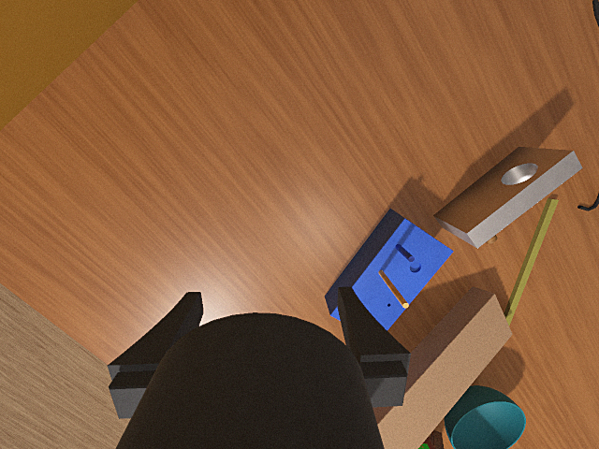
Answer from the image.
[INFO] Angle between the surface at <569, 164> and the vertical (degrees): 90
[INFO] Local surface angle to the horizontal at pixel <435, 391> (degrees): 21
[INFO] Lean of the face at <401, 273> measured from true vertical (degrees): 90
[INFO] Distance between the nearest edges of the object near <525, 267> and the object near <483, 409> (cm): 8
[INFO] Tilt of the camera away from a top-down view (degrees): 19
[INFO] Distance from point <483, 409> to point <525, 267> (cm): 24
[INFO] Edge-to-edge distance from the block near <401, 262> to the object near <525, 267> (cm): 13
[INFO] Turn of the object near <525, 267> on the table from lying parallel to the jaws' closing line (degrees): 82
